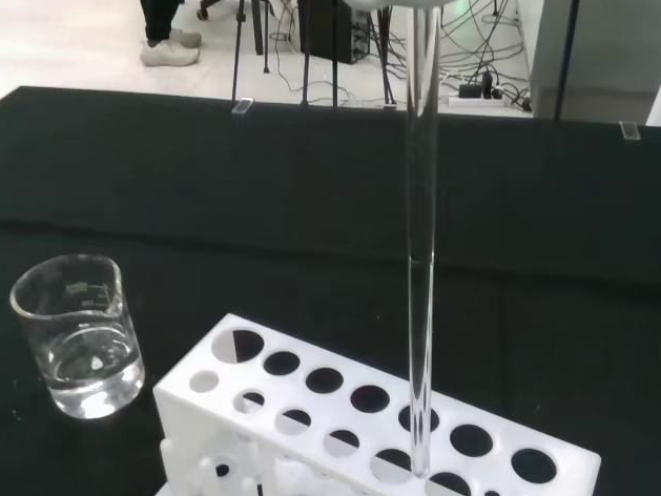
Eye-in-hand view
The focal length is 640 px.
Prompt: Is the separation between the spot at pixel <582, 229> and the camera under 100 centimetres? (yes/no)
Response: Yes

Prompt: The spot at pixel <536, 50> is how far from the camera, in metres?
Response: 2.327 metres or so.

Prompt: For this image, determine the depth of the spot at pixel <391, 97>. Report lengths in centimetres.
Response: The camera is 268.4 centimetres from the spot at pixel <391, 97>.

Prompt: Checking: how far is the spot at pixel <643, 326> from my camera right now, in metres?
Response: The camera is 0.520 metres from the spot at pixel <643, 326>.

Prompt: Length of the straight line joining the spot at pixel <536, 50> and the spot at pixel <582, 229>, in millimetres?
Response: That's roughly 1898 millimetres.

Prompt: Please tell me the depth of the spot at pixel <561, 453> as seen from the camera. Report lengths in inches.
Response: I'd estimate 12.6 inches.

